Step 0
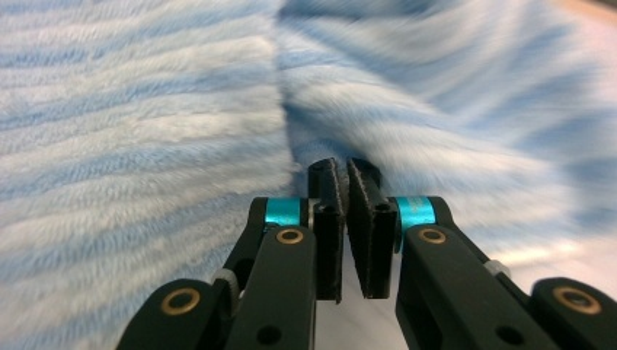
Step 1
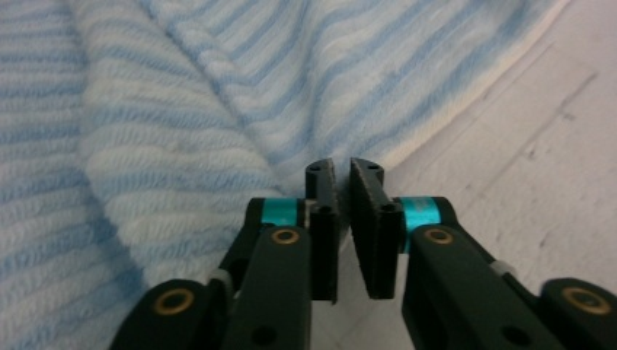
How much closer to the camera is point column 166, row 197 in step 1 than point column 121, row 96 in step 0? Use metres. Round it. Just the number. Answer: 0.07
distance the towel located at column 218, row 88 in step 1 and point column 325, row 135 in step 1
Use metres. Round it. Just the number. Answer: 0.05
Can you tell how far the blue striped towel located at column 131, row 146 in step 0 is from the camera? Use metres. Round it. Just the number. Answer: 0.15
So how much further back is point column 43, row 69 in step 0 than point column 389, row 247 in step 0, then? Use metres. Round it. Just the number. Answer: 0.09
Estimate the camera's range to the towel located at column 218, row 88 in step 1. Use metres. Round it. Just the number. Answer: 0.13
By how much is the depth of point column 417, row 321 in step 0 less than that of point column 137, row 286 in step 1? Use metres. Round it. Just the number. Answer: 0.03
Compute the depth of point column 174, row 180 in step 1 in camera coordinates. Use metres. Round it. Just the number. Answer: 0.10
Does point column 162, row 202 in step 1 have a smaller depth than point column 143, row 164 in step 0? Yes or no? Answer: yes
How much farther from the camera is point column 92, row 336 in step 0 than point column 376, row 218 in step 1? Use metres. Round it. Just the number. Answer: 0.04
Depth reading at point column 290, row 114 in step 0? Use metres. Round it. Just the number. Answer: 0.16
